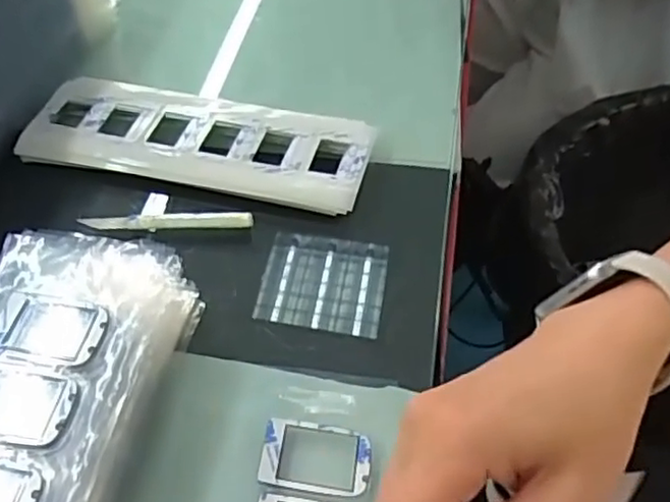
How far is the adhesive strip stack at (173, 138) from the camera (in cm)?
47.3
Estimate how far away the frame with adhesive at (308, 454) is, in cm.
32.4
